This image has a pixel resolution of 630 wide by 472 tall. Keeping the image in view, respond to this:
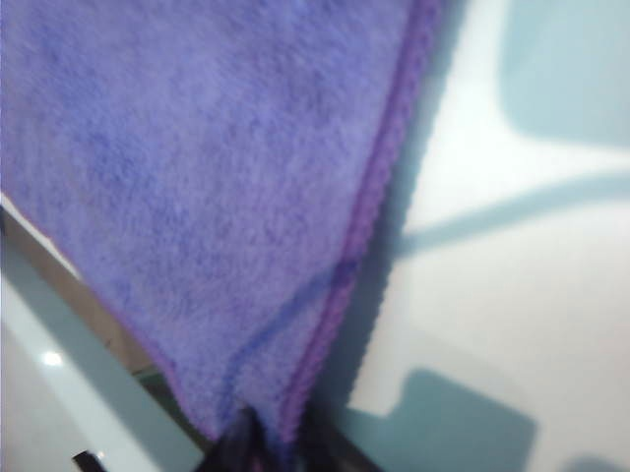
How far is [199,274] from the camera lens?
112 millimetres

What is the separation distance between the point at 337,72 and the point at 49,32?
4.38 inches

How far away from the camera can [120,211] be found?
12.8 cm

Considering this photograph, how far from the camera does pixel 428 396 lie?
0.080m

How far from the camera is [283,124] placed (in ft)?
0.279

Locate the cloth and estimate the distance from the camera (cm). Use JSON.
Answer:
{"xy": [198, 177], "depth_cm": 10.5}

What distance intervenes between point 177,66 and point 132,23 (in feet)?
0.070

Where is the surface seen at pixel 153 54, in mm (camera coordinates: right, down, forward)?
(-40, -43, 108)

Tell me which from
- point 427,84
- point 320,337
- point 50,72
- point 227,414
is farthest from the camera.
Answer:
point 50,72

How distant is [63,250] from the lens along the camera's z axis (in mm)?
170

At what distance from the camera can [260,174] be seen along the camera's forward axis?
91mm

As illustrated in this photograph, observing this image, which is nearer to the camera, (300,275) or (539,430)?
(539,430)

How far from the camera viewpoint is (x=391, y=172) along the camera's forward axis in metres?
0.075

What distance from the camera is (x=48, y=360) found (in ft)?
0.811

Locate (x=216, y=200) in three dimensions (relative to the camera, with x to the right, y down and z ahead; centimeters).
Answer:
(-2.4, -0.8, 10.2)

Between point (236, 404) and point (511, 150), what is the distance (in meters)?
0.084

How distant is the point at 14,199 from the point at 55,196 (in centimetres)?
5.0

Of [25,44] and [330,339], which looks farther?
[25,44]
